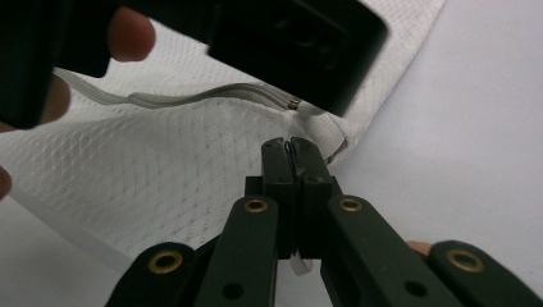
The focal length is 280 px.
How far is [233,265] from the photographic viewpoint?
0.171 ft

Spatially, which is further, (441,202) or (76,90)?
(76,90)

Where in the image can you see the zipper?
(192,97)

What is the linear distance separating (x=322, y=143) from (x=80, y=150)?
0.14 m

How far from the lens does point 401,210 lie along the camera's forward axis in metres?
0.13

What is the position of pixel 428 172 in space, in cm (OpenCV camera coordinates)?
(8.0, 1.0, 14.2)

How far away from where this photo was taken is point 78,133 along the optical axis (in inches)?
6.52

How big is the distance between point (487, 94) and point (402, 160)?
80 mm

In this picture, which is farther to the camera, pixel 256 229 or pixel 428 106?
pixel 428 106

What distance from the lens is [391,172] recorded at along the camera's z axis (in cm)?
14.5

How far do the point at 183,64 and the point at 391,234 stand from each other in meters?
0.22

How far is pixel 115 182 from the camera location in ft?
0.48

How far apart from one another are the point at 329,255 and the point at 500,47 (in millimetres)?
222

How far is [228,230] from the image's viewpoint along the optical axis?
62 millimetres

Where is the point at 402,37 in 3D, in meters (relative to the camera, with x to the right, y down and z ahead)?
(0.102, -0.089, 0.213)

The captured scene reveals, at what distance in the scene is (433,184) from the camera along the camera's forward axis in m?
0.14

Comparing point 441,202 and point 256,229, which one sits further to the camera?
point 441,202

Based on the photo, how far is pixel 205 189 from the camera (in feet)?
0.44
